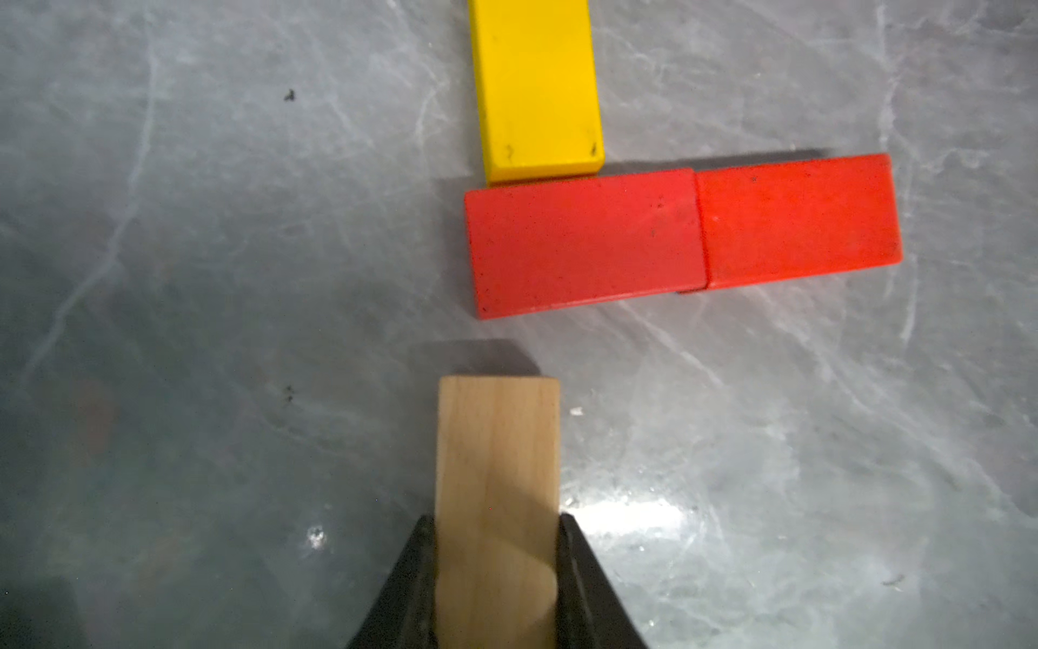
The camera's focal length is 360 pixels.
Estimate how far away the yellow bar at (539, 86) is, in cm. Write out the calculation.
Real size ≈ 3.1 cm
Endpoints: (476, 93), (595, 80)
Size in pixels = √((595 - 476)² + (93 - 80)²) = 120 px
Distance from the camera = focal length × real size / size in pixels = 360 × 3.1 / 120 = 9.3 cm
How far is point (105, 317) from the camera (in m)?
0.09
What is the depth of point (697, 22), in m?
0.11
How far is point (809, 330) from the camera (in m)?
0.11
